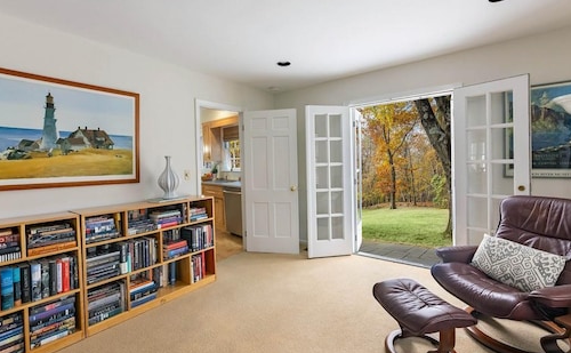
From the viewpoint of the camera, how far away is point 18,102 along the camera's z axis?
7.11 feet

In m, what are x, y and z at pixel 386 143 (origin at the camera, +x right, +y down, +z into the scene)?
(2.37, -0.78, 7.05)

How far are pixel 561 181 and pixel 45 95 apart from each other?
4578mm

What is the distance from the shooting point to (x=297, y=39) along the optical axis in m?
2.81

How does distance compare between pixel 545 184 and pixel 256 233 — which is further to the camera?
pixel 256 233

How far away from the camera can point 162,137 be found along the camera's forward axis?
320 cm

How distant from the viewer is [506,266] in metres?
2.13

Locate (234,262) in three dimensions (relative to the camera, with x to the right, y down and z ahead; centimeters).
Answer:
(-67, 112, 377)

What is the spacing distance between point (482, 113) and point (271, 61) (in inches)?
89.8

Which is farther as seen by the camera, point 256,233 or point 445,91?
point 256,233

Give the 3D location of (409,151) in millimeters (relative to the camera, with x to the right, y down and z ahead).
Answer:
(2858, -580, 6951)

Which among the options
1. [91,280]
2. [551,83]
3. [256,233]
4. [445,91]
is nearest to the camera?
[91,280]

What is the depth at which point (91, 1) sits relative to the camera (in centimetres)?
202

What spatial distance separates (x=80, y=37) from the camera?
99.7 inches

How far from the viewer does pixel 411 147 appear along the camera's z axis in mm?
6907

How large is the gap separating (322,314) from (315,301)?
0.24 metres

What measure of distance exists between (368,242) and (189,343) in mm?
3449

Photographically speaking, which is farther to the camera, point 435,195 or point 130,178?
point 435,195

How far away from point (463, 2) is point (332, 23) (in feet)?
3.15

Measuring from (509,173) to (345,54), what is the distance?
2.02 meters

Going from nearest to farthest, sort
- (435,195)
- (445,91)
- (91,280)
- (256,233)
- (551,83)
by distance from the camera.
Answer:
(91,280)
(551,83)
(445,91)
(256,233)
(435,195)

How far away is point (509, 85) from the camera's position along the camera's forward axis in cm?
283

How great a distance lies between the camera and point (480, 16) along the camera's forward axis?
2502mm
